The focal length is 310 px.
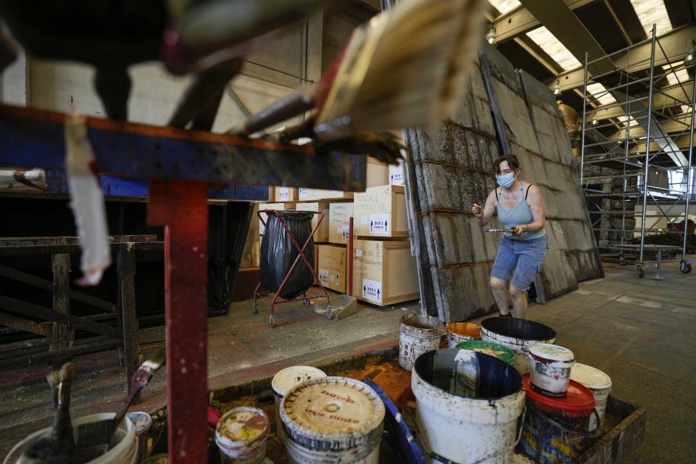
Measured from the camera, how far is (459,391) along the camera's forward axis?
1686 mm

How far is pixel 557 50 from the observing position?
7.52 meters

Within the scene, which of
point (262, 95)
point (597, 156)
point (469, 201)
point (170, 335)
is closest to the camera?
point (170, 335)

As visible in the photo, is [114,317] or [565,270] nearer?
[114,317]

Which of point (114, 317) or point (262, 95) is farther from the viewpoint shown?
point (262, 95)

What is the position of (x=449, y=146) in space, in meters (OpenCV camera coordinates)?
(1.25, -1.06, 3.80)

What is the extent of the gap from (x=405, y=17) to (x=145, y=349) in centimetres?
320

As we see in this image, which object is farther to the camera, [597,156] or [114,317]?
[597,156]

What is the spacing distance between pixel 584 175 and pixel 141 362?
428 inches

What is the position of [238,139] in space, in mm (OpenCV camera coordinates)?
(-317, -266, 883)

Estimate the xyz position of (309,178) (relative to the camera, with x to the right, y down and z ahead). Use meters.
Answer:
(-0.12, -0.17, 1.01)

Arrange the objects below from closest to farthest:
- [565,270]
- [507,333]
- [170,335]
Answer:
1. [170,335]
2. [507,333]
3. [565,270]

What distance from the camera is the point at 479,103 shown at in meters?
4.36

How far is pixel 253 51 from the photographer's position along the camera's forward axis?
599 mm

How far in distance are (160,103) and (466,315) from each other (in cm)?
559

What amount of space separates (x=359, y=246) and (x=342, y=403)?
2.91 metres

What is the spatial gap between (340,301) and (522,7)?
6.71m

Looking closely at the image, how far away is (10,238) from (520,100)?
6.71 meters

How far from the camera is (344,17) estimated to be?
677cm

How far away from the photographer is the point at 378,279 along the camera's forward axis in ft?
12.8

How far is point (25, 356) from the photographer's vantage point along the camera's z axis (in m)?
2.02

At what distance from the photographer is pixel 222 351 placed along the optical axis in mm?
2678

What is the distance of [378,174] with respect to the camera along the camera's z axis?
14.2ft
